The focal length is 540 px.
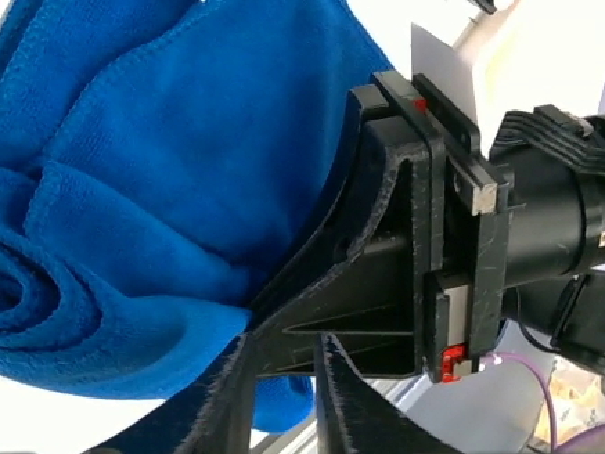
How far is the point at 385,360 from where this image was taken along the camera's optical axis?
0.670ft

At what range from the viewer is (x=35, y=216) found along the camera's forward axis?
16.0 centimetres

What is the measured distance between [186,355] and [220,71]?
105mm

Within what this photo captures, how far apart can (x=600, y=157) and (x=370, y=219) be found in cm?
8.1

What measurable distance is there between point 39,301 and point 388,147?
10.7 centimetres

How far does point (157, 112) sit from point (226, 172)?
3.9 centimetres

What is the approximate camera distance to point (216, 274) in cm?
20.9

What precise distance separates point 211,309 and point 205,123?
7.1 cm

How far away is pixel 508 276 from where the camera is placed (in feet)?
0.601

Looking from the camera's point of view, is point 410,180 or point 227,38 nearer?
point 410,180

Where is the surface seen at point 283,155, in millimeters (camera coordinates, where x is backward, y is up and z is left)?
(-234, 30, 8)

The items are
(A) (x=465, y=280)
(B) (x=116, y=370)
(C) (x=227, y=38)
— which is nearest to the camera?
(B) (x=116, y=370)

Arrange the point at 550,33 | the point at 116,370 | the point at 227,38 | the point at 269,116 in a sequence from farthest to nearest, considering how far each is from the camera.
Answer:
1. the point at 550,33
2. the point at 269,116
3. the point at 227,38
4. the point at 116,370

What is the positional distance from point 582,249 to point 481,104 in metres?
0.069

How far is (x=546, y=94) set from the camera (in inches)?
19.17

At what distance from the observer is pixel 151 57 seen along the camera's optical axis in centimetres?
18.1

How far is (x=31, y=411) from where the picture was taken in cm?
20.1

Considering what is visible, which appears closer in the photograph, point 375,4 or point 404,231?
point 404,231

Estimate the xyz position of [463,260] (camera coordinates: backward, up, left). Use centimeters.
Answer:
(-17.5, -1.1, -5.3)

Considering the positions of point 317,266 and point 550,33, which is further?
point 550,33

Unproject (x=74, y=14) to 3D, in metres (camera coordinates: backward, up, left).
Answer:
(-0.166, 0.064, 0.069)

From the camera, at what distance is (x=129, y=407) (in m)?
0.236

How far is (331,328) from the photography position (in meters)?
0.199
